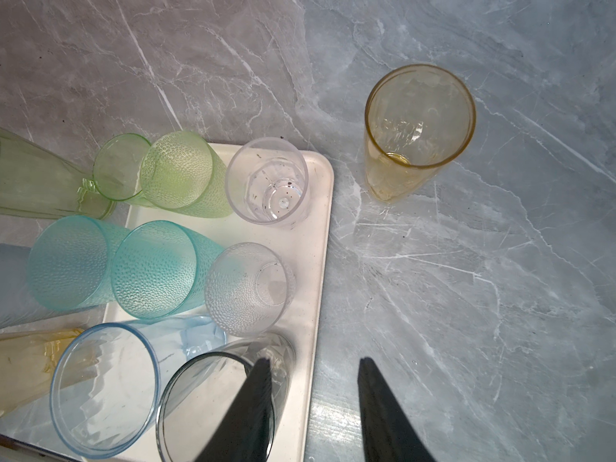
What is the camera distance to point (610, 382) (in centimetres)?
26.7

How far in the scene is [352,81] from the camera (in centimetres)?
36.0

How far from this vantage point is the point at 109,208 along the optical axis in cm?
37.6

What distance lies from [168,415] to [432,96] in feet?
0.99

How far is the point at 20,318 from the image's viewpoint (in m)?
0.27

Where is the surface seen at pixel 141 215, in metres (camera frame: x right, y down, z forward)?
(-0.230, -0.021, 0.369)

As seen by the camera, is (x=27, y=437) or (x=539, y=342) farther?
(x=27, y=437)

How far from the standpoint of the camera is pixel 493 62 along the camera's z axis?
33.7 centimetres

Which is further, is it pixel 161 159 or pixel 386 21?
pixel 386 21

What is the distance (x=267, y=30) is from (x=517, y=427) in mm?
575

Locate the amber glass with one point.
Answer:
(418, 128)

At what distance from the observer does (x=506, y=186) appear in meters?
0.31

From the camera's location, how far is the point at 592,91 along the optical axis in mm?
313

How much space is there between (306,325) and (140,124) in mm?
364

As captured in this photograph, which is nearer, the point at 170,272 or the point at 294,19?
the point at 170,272

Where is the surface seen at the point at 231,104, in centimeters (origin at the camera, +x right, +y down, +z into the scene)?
(-11.1, -17.3, 37.9)

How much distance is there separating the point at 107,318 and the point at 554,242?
1.825 ft

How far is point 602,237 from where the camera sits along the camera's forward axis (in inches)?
11.33
